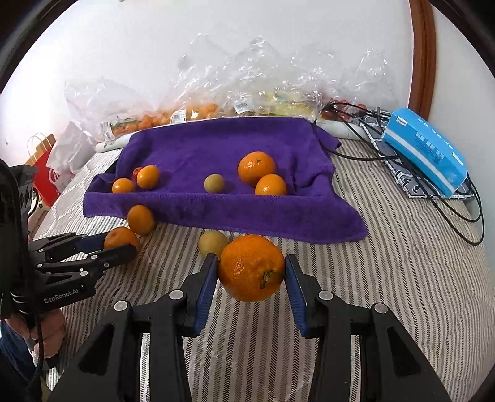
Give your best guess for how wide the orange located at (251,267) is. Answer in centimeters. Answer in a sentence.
The width of the orange located at (251,267) is 3.8 centimeters.
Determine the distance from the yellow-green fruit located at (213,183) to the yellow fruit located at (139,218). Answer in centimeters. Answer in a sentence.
As the crow flies, the yellow-green fruit located at (213,183) to the yellow fruit located at (139,218) is 9.2 centimeters.
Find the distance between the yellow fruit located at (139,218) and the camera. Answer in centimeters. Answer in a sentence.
In this image, the depth of the yellow fruit located at (139,218) is roughly 18.1 centimeters.
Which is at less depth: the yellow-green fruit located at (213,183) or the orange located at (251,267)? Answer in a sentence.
From the camera's viewpoint, the closer of the yellow-green fruit located at (213,183) and the orange located at (251,267) is the orange.
